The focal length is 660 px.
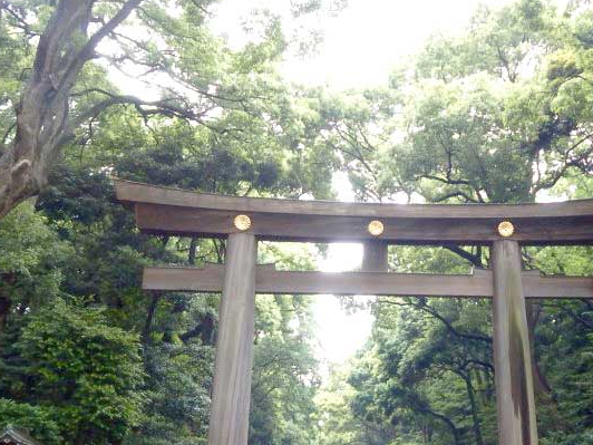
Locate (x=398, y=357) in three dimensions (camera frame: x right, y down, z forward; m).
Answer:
(3.63, 4.79, 22.83)

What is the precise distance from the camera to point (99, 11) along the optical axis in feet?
54.1

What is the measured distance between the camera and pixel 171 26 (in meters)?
15.9

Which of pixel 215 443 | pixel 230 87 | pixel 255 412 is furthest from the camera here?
pixel 255 412

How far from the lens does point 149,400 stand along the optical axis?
17.4 m

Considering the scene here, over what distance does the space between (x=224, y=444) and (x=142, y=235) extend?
8434mm

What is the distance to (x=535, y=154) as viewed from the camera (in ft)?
60.8

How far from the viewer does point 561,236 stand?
44.7ft

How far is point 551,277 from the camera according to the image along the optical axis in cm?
1351

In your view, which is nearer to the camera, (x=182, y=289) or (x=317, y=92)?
(x=182, y=289)

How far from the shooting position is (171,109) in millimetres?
16649

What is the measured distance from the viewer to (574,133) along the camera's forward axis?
18638 millimetres

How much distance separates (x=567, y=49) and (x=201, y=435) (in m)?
15.9

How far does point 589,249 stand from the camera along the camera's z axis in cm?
2118

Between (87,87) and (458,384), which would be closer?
(87,87)

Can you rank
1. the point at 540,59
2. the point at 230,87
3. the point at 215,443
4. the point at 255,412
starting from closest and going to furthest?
the point at 215,443, the point at 230,87, the point at 540,59, the point at 255,412

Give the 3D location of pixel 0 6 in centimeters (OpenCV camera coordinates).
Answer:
(-551, -403, 1348)

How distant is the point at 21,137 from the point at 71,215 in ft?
19.1

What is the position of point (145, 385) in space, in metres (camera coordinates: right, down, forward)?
(-4.11, 4.50, 18.32)

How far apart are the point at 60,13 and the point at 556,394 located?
611 inches

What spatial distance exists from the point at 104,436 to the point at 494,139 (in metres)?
13.1

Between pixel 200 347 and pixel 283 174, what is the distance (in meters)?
6.05

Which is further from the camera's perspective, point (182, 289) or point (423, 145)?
point (423, 145)
